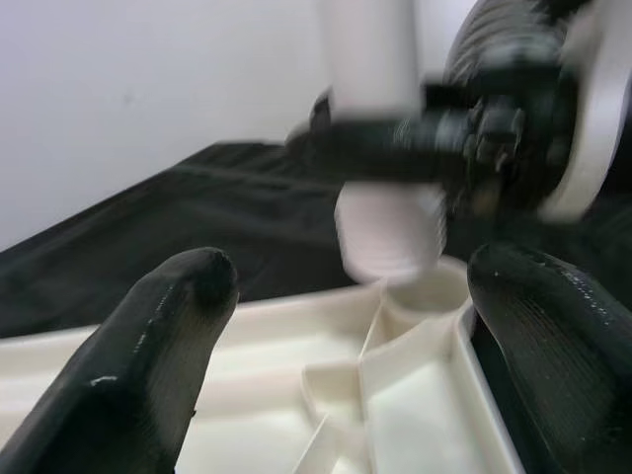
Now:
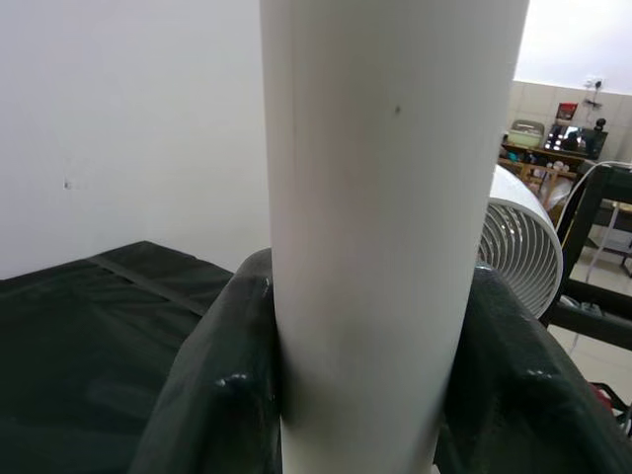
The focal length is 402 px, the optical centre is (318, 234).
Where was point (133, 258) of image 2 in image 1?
[209, 158]
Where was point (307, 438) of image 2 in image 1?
moved
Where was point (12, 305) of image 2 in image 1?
[117, 213]
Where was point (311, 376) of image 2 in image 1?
moved
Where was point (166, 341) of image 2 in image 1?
[246, 210]
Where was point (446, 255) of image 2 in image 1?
moved
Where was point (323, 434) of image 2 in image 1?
moved
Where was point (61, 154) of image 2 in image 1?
[113, 69]
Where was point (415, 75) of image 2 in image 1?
out of view
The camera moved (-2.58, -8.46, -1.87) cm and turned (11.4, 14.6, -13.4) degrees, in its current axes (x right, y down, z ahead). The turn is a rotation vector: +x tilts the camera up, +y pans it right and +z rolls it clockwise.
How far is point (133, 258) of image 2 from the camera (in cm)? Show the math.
Match in image 1: (209, 158)
Lens distortion: small
Corrected for the turn = (209, 158) rotated by (-11.4, -14.6, 13.4) degrees = (107, 197)
Disparity in y = 197 - 258 = -61 px
Pixels from centre = 197 - 234 = -37 px
Depth = (focal length · move down - pixels from centre · move ahead) / disparity = (402 · (-8.46) - (-37) · (-1.87)) / (-61) = (-3400.92 - 69.19) / (-61) = -3470.11 / (-61) = 56.9 cm
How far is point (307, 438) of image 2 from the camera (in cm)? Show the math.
Match in image 1: it moved, so can't triangulate
Estimated depth ≈ 7.0 cm
